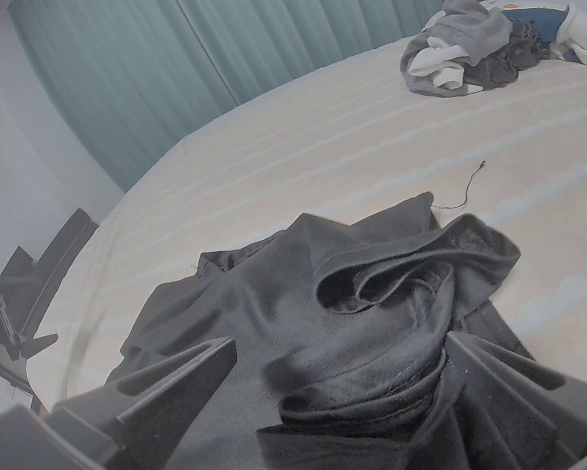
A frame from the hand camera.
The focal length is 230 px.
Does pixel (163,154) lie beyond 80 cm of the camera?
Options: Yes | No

Yes

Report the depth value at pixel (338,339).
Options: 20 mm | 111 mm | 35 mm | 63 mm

111 mm

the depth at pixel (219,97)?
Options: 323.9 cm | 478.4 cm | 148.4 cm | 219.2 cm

148.4 cm

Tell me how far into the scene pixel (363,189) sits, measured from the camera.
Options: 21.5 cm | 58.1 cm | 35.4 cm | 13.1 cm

21.5 cm

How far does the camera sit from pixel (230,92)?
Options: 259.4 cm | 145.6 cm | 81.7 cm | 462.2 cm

145.6 cm

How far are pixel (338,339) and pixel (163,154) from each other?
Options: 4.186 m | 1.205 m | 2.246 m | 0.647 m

2.246 m

